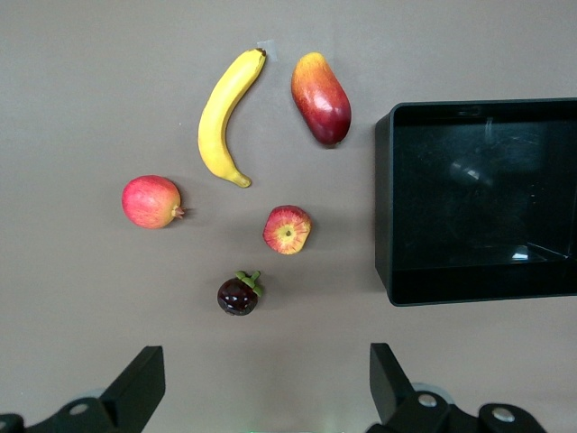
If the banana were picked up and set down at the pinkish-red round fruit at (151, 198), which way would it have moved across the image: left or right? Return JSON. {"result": "left"}
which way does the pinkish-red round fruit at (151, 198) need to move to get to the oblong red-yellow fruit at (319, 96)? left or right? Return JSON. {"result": "right"}
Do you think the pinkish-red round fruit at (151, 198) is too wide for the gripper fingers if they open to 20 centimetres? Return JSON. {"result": false}
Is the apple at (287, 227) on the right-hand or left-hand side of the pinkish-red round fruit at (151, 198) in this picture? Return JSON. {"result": "right"}
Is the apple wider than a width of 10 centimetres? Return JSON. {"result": false}
